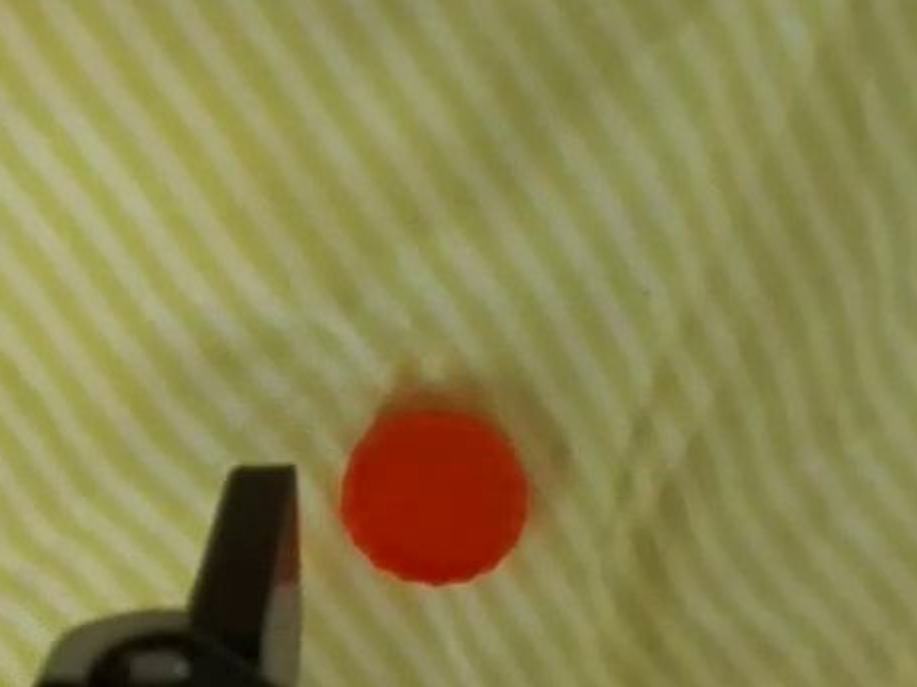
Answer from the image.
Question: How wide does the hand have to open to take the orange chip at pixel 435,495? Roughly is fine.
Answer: 3 centimetres

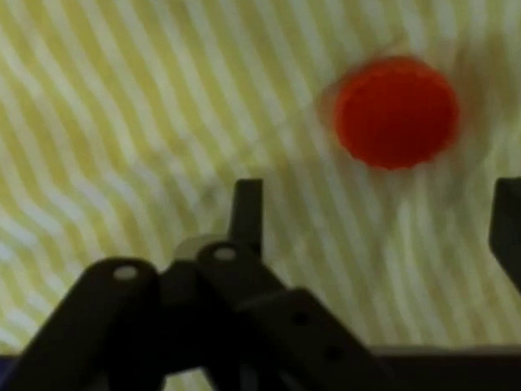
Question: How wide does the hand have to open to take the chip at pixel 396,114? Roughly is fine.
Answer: 3 centimetres

